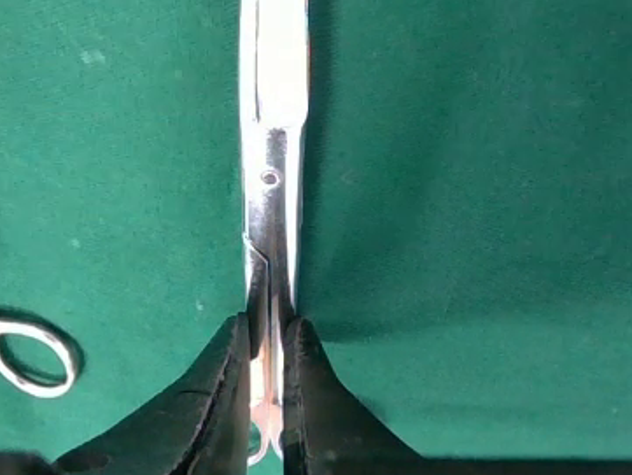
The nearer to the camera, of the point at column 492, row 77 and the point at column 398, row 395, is the point at column 492, row 77.
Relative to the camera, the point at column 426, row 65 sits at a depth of 11cm.
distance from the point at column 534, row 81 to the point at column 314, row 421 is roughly 6cm
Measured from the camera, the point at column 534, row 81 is 11cm away.
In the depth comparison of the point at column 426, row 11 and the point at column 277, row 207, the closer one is the point at column 426, row 11.
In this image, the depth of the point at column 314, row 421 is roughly 9cm.
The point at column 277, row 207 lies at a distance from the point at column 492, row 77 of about 4cm.
